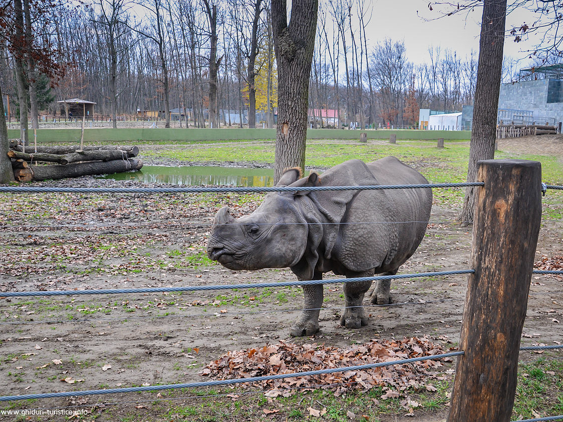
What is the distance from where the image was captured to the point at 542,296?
685 centimetres

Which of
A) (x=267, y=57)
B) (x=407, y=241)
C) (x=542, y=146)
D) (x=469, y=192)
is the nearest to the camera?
(x=407, y=241)

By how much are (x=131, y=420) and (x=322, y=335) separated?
8.30 feet

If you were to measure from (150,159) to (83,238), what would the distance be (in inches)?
644

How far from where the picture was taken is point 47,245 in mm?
9511

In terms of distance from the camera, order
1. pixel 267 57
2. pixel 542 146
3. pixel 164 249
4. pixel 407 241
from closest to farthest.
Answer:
pixel 407 241 < pixel 164 249 < pixel 542 146 < pixel 267 57

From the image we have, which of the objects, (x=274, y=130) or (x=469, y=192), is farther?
(x=274, y=130)

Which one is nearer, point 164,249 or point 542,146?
point 164,249

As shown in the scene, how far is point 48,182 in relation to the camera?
1738 centimetres

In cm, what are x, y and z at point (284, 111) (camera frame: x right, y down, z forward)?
(6, -205, 962)

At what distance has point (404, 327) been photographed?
584 centimetres

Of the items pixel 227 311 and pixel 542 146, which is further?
pixel 542 146

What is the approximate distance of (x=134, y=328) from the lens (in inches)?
227

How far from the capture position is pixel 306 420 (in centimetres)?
369

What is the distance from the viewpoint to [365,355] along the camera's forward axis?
472 centimetres

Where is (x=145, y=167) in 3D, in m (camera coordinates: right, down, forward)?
(-6.66, -2.15, 22.98)

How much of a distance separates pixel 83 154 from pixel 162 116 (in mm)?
62403

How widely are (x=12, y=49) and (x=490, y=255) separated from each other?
18.3 meters

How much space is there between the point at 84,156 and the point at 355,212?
1657cm

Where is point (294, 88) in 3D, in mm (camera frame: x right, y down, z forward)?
(263, -2489, 9455)

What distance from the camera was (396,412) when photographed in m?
3.81

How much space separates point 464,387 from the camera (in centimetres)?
268

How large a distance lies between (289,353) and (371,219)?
5.99ft
